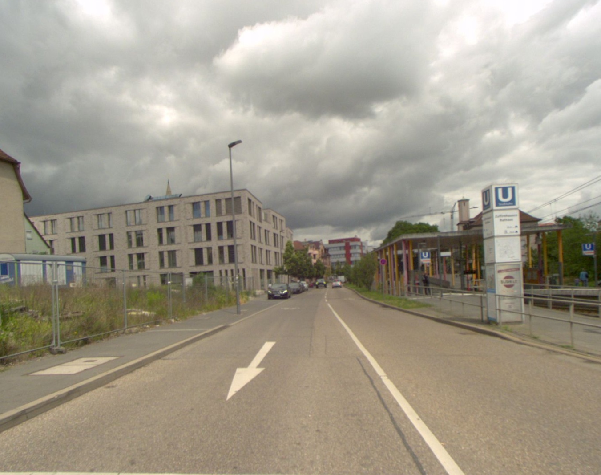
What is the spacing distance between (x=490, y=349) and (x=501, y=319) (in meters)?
2.39

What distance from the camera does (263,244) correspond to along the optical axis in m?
65.2

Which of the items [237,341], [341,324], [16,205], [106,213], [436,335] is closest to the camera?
[237,341]

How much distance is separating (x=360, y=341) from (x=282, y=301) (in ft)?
68.8

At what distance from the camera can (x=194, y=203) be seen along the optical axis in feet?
194

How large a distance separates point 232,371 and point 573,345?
780cm

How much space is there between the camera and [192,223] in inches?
2312

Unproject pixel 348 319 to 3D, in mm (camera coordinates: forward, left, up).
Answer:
(17084, -2009, -3552)

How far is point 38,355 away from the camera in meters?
7.93

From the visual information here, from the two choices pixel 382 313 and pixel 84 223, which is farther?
pixel 84 223

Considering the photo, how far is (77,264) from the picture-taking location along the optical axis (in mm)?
29616

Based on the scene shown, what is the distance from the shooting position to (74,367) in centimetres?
761

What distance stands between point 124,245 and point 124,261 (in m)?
2.40

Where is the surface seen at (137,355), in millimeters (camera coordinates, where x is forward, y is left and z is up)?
(8793, 3708, -2651)

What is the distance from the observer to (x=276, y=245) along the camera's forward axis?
74052mm

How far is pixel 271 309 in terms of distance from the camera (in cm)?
2305

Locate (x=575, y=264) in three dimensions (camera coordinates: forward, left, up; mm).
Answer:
(51149, -34153, -3575)

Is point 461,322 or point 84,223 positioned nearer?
point 461,322

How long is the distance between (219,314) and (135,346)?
10.1 meters

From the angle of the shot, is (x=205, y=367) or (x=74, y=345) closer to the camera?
(x=205, y=367)

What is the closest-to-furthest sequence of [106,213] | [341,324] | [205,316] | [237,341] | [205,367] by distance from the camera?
[205,367]
[237,341]
[341,324]
[205,316]
[106,213]

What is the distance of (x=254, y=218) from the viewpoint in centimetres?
5985

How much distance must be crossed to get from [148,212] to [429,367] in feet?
195
